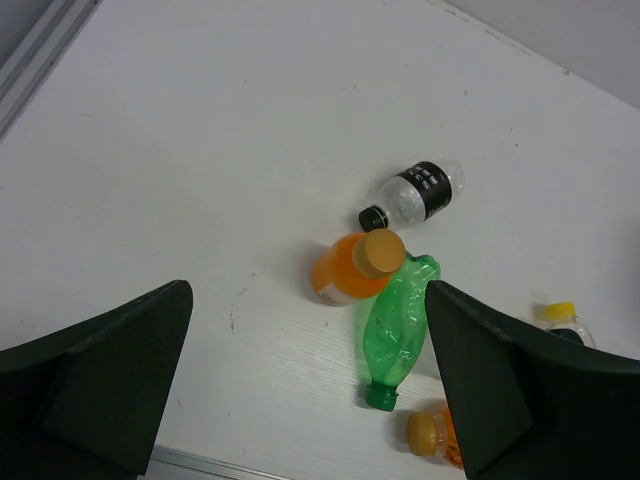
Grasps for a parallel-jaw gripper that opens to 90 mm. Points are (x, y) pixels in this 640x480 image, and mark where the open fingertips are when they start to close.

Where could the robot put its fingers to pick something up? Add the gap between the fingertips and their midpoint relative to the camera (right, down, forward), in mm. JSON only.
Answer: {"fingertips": [[354, 304], [380, 219]], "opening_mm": 82, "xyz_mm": [39, 13, 339]}

